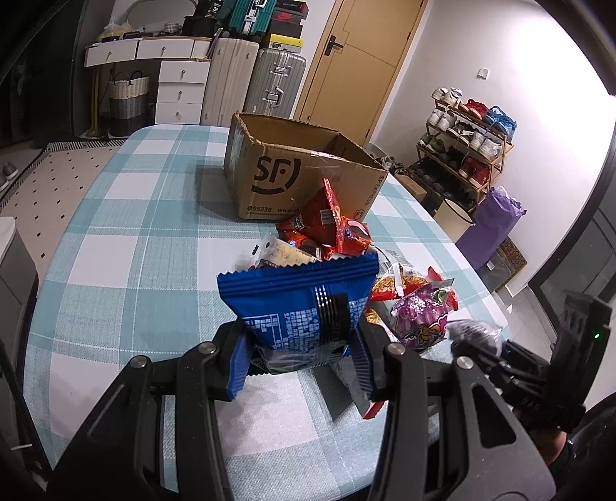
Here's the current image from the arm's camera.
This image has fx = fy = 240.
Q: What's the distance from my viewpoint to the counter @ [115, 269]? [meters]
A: 0.180 m from the camera.
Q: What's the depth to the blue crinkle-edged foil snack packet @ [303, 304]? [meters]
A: I'd say 0.089 m.
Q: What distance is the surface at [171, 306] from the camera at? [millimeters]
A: Depth: 181 mm.
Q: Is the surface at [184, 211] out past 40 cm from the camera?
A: Nope
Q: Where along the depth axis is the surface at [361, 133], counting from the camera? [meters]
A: 2.463 m, roughly.
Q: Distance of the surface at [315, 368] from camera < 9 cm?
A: Nope
